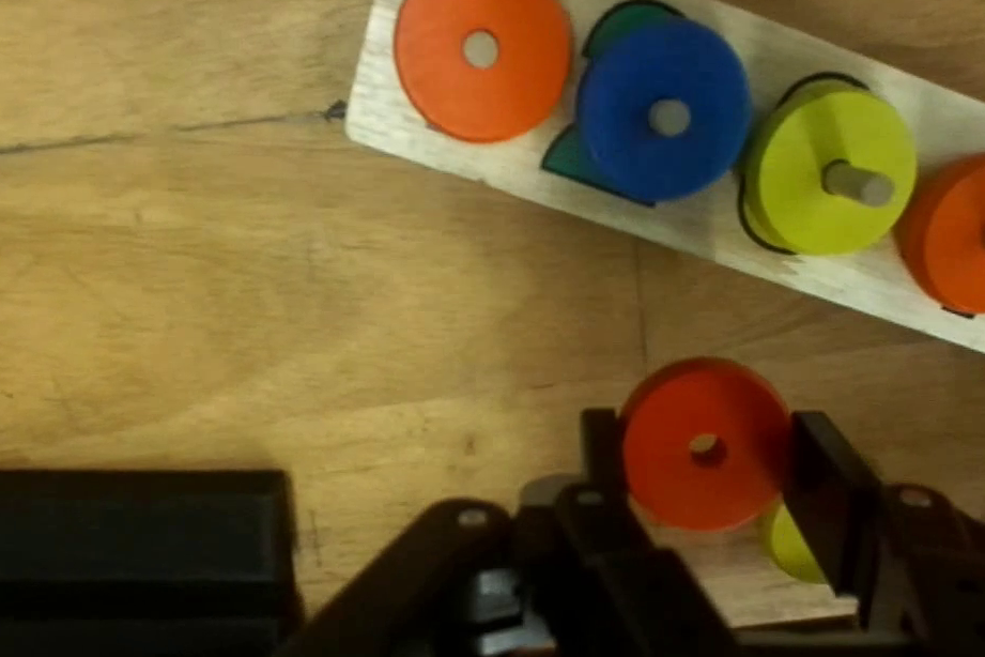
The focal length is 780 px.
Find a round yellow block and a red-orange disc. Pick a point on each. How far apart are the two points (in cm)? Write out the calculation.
Round yellow block: at (834, 125), depth ≈ 16.9 cm
Red-orange disc: at (482, 104), depth ≈ 16.5 cm
Difference in the image plane ≈ 7.5 cm
Depth difference = 16.9 - 16.5 = 0.4 cm
Total distance = sqrt(difference in the image plane^2 + depth difference^2) = sqrt(7.5^2 + 0.4^2) = 7.5 cm
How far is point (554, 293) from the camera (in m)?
0.202
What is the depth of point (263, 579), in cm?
21.1
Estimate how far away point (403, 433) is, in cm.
21.3
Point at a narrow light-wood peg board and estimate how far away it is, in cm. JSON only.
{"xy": [963, 127], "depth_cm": 18.0}
